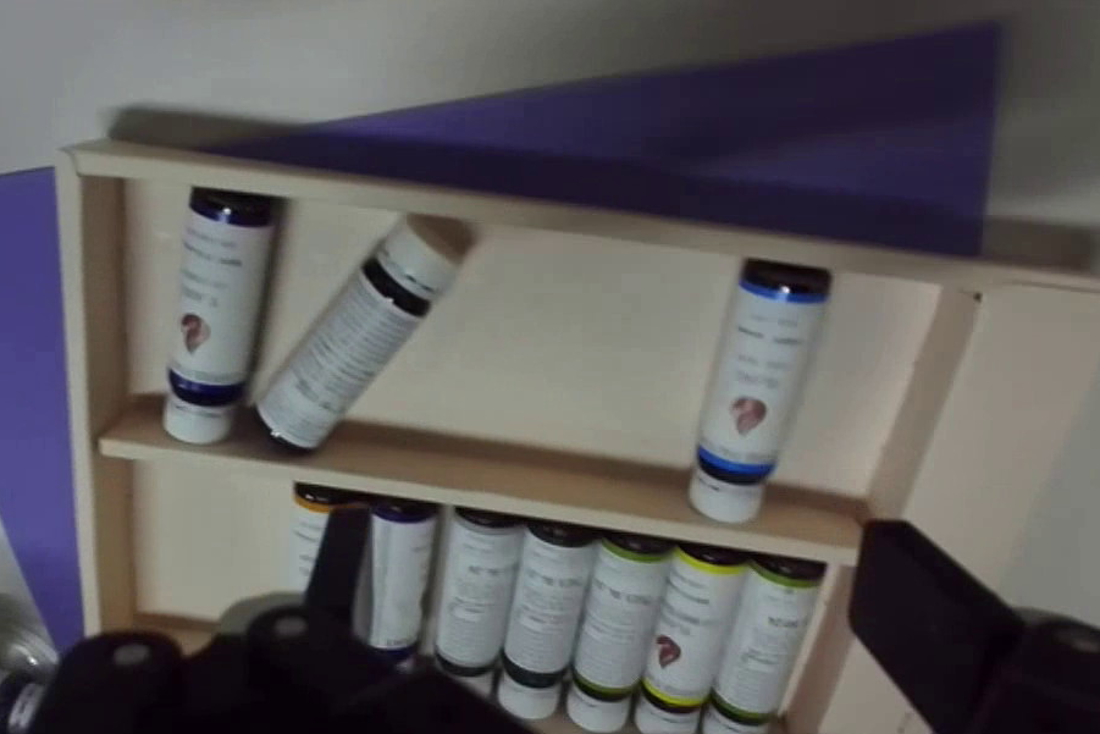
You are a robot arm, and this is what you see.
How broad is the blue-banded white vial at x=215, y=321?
2.2 centimeters

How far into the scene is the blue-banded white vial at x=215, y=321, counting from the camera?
25.9 centimeters

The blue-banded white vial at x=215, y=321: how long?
7.8 centimeters

